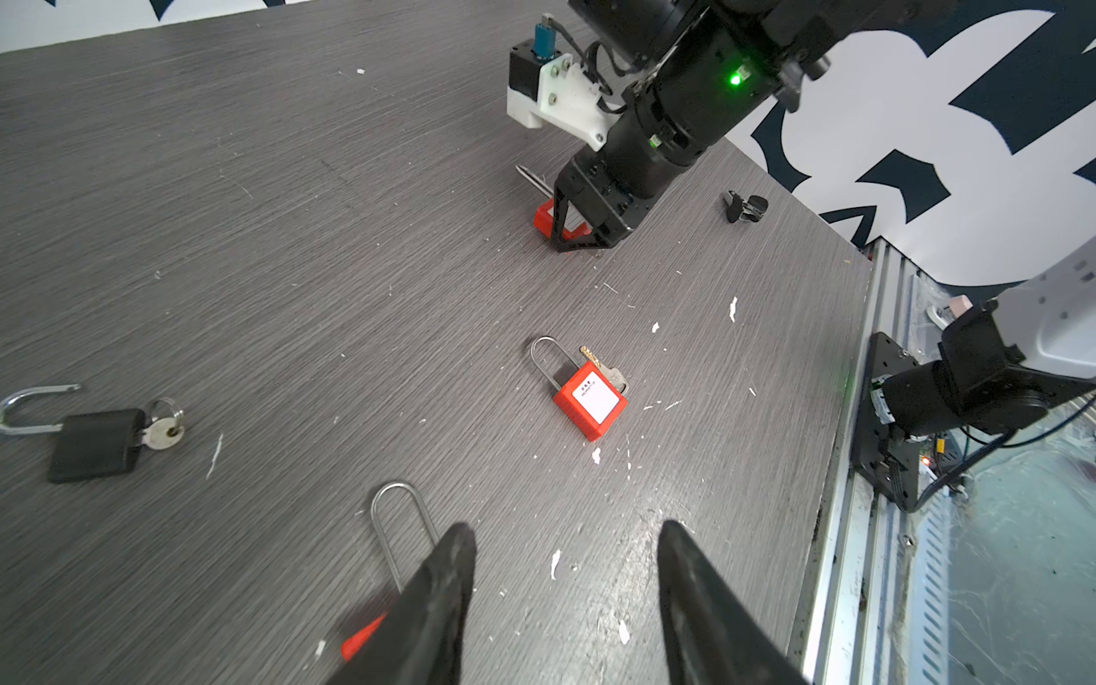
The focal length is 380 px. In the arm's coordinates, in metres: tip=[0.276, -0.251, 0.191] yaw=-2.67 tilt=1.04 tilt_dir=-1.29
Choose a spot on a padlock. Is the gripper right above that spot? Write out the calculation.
Padlock: at (588, 398)
Spot straight below the gripper: (472, 566)
Gap right in the picture ≈ 0.074 m
Gap up in the picture ≈ 0.104 m
Picture right, in the arm's axes = (cos(yaw), sin(yaw)) = (cos(-2.67), sin(-2.67)) = (-0.891, -0.454)
Picture up, in the arm's axes = (-sin(yaw), cos(yaw)) = (0.454, -0.891)
Move = gap right × picture right + gap up × picture up = 0.074 × (-0.891, -0.454) + 0.104 × (0.454, -0.891) = (-0.019, -0.126) m
Goal = tip + move = (0.276, -0.251) + (-0.019, -0.126) = (0.257, -0.377) m
Length of the move = √((-0.019)² + (-0.126)²) = 0.127 m
Lined up (within 0.02 m)? 0.127 ≥ 0.02, so no
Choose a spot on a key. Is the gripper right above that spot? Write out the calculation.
Key: at (611, 372)
Spot straight below the gripper: (472, 566)
Gap right in the picture ≈ 0.104 m
Gap up in the picture ≈ 0.136 m
Picture right, in the arm's axes = (cos(yaw), sin(yaw)) = (cos(-2.67), sin(-2.67)) = (-0.891, -0.454)
Picture up, in the arm's axes = (-sin(yaw), cos(yaw)) = (0.454, -0.891)
Move = gap right × picture right + gap up × picture up = 0.104 × (-0.891, -0.454) + 0.136 × (0.454, -0.891) = (-0.031, -0.168) m
Goal = tip + move = (0.276, -0.251) + (-0.031, -0.168) = (0.245, -0.419) m
Length of the move = √((-0.031)² + (-0.168)²) = 0.171 m
Lined up (within 0.02 m)? 0.171 ≥ 0.02, so no
